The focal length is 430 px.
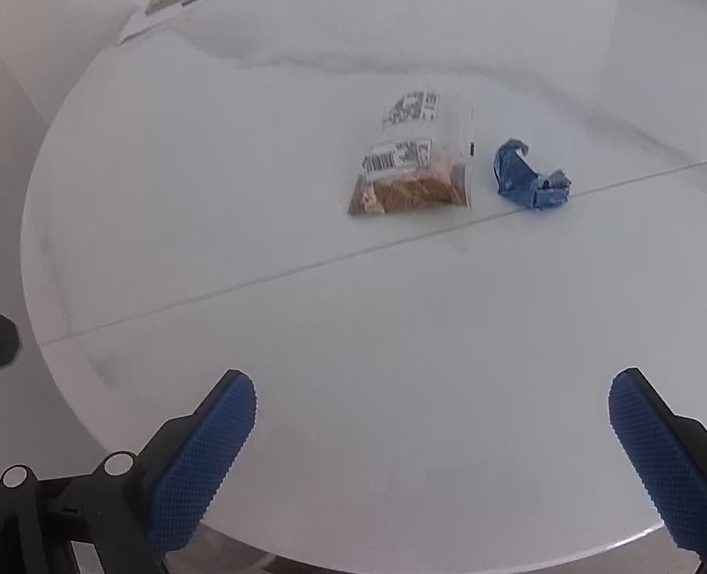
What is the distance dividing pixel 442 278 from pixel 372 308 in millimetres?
54

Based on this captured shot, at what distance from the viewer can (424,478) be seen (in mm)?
245

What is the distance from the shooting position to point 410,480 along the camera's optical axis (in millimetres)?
246

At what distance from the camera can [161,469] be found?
7.4 cm

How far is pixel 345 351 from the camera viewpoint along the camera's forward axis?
29.3 cm

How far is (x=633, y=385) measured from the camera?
0.09 m

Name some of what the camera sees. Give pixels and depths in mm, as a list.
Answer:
- crumpled blue wrapper (531,185): 297 mm
- round white marble bench (643,352): 240 mm

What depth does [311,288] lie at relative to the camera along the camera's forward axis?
320 mm

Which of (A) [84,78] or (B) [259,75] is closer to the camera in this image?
(B) [259,75]

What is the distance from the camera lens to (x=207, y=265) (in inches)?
13.85

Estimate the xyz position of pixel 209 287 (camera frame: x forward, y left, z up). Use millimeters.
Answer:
(341, 119, -2)

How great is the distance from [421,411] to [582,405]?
10.4 centimetres

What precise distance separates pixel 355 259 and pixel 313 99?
0.20 m

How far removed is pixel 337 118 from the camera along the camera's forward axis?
0.40 metres

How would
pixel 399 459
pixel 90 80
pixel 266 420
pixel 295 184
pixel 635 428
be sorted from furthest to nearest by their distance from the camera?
pixel 90 80, pixel 295 184, pixel 266 420, pixel 399 459, pixel 635 428

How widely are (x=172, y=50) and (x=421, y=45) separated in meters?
0.40

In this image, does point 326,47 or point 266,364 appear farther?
point 326,47

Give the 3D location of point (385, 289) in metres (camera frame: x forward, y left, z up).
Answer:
(0.306, -0.022, -0.002)
